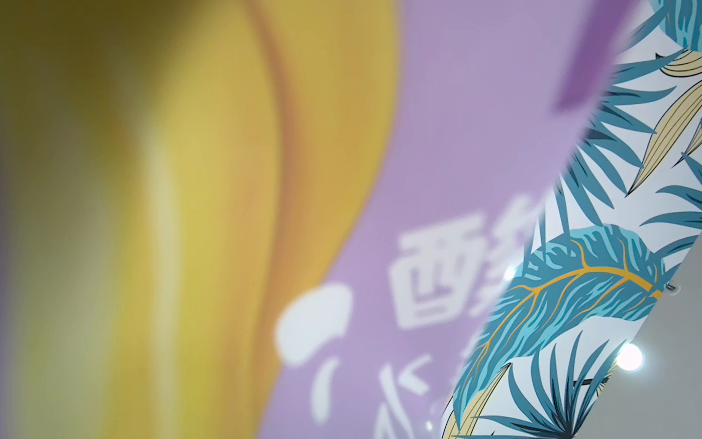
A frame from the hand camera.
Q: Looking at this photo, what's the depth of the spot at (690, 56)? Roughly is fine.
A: 624 millimeters or so.
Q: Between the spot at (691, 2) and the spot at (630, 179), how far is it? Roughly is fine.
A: I'd say 273 millimeters.
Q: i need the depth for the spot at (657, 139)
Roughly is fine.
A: Around 649 millimeters.
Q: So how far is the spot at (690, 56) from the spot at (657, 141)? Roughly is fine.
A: Somewhere around 135 millimeters.
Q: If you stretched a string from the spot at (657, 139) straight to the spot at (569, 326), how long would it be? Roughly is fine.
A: They're about 358 millimeters apart.
